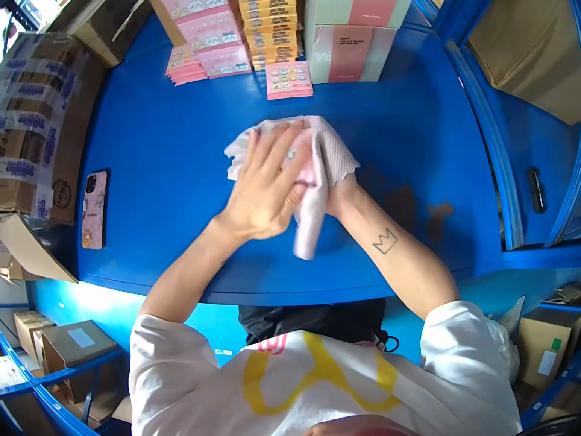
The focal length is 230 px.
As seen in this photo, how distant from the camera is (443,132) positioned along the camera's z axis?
338mm

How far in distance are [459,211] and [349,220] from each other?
219 mm

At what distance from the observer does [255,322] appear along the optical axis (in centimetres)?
52.2

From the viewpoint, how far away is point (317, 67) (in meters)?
0.327

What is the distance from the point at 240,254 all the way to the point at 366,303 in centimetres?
38.1

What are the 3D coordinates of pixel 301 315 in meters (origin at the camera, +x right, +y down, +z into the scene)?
(0.025, 0.233, 0.517)

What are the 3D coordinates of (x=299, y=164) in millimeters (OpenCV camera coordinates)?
(11, -67, 285)

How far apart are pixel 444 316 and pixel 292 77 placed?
1.454 feet

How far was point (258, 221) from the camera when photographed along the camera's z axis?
0.929ft

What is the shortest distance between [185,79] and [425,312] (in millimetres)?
584

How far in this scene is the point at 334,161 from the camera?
0.263m

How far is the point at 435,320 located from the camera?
24.3cm

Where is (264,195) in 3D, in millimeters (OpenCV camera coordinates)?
(-31, -28, 281)

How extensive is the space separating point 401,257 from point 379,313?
0.371 meters

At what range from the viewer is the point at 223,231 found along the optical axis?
0.292 m

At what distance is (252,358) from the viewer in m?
0.361

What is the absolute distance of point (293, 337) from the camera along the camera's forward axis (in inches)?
16.35
